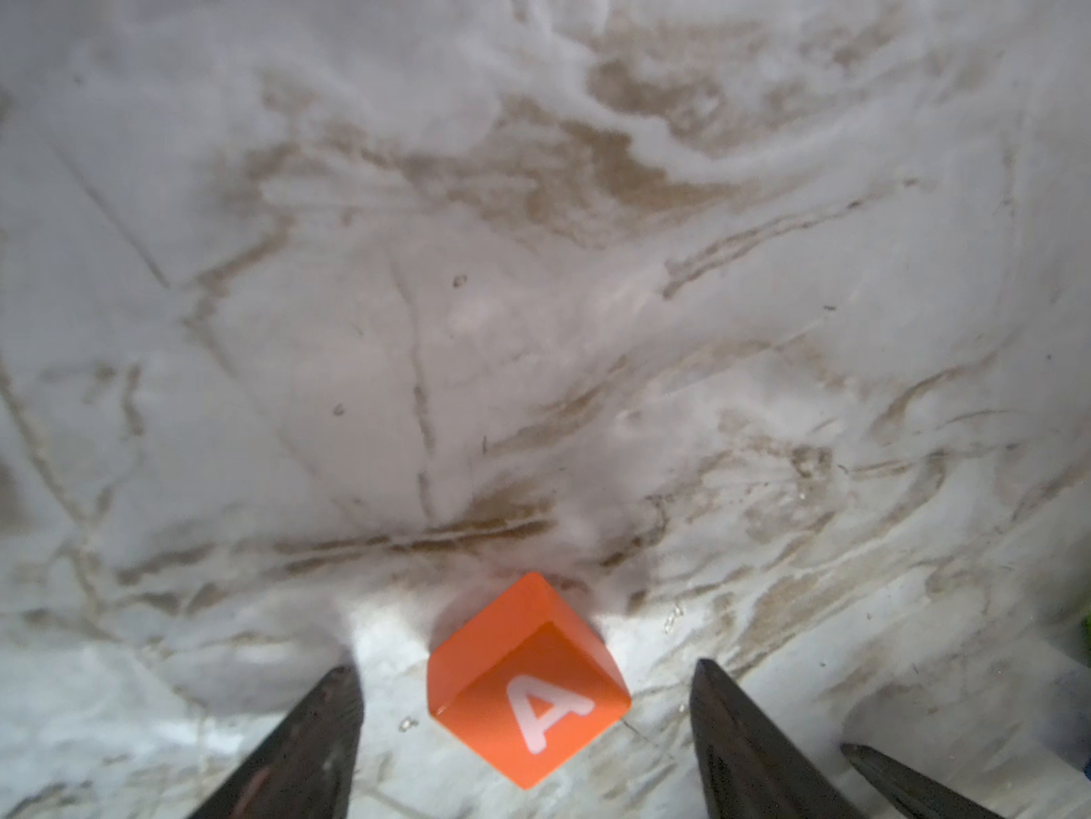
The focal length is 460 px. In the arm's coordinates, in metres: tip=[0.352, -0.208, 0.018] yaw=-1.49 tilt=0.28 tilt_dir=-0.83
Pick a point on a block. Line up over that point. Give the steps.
Block: pixel (527, 684)
Where the gripper would land: (524, 687)
Offset right in the picture ~ 0.000 m
Offset up in the picture ~ 0.008 m
Picture right, in the arm's axes = (cos(yaw), sin(yaw)) = (cos(-1.49), sin(-1.49)) = (0.081, -0.997)
Picture up, in the arm's axes = (-sin(yaw), cos(yaw)) = (0.997, 0.081)
Move = offset right * picture right + offset up * picture up = 0.000 * (0.081, -0.997) + 0.008 * (0.997, 0.081) = (0.008, 0.001) m
Goal = tip + move = (0.352, -0.208) + (0.008, 0.001) = (0.360, -0.207) m
Length of the move = sqrt(0.008**2 + 0.001**2) = 0.008 m
Lined up already (within 0.02 m)? 0.008 < 0.02, so yes
